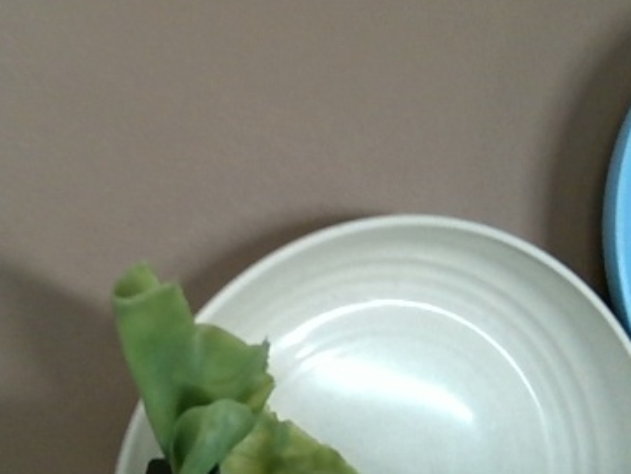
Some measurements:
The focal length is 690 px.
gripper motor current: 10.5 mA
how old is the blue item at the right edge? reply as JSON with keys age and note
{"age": null, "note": "can't tell from a photo"}
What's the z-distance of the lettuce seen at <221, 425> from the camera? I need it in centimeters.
approx. 14.3 centimetres
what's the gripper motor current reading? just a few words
10.5 mA
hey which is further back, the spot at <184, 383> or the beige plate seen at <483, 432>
the beige plate seen at <483, 432>
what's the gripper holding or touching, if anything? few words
a leafy green, looks like lettuce
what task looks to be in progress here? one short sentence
The robot seems to be moving some lettuce onto or off a pale plate.
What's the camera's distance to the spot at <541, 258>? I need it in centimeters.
approx. 23.8 centimetres
